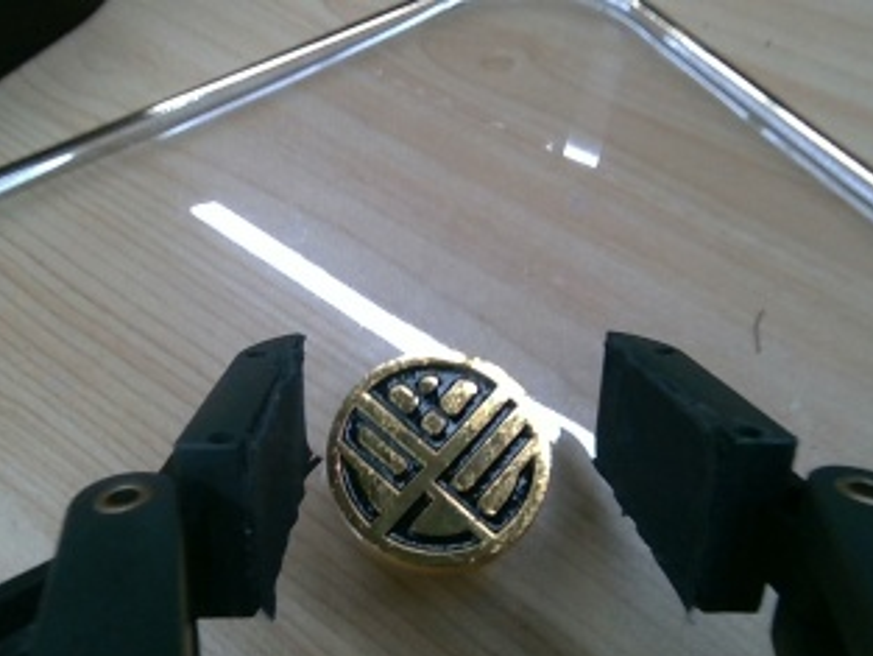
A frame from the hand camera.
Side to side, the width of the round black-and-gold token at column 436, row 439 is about 3.2 centimeters.
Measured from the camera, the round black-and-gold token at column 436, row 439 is 8.8 centimeters away.
